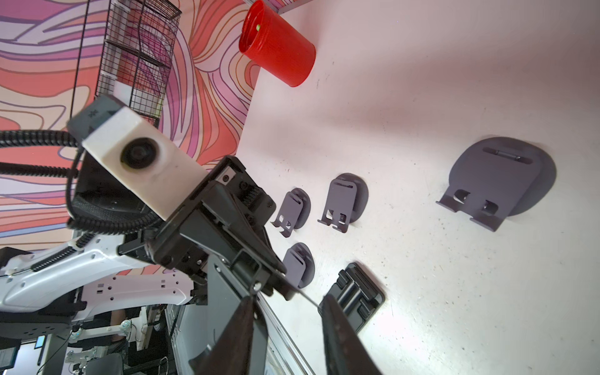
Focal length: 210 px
Q: Pixel (409, 332) is how far from pixel (324, 142) in inches? Format: JSON
A: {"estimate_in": 13.2}
Q: Check which of pixel (367, 60) and pixel (409, 332) is farther from the camera. Format: JSON
A: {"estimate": "pixel (367, 60)"}
Q: I want to know how far pixel (497, 61) is from the camera. Measure in inches. Format: JSON
A: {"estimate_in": 10.4}
Q: please estimate depth for pixel (58, 58)
Measure in inches. Format: JSON
A: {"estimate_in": 19.4}
